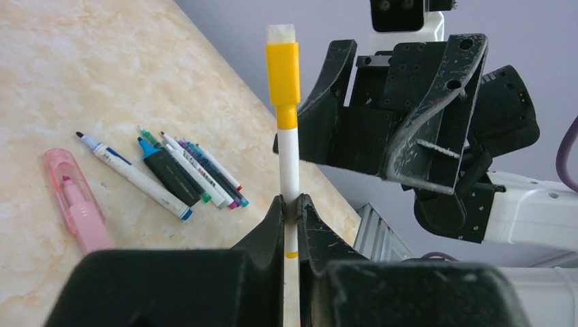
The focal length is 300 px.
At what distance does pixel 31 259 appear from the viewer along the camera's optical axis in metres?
0.219

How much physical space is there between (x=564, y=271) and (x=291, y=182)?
34.2 cm

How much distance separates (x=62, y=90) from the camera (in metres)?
0.313

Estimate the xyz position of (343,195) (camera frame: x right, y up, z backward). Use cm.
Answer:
(11.3, -7.2, -67.4)

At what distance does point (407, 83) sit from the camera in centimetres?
20.6

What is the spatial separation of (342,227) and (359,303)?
536 millimetres

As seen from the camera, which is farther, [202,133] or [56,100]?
[202,133]

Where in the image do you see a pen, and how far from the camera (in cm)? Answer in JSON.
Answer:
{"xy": [290, 163], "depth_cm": 13.1}

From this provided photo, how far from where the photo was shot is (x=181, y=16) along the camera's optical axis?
58.7 centimetres

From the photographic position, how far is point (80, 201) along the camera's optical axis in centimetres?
25.5

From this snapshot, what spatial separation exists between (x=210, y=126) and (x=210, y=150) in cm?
5.0

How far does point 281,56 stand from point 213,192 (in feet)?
0.916

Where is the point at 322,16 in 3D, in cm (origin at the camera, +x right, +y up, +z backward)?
(5.6, 28.8, -57.2)

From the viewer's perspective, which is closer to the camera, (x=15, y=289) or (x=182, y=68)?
(x=15, y=289)

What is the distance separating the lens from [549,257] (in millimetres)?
574

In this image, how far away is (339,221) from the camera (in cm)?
55.5

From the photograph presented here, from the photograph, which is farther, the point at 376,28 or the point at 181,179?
the point at 181,179

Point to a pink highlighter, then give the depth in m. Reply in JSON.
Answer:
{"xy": [75, 204], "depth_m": 0.249}

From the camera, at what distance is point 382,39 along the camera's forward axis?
0.240m
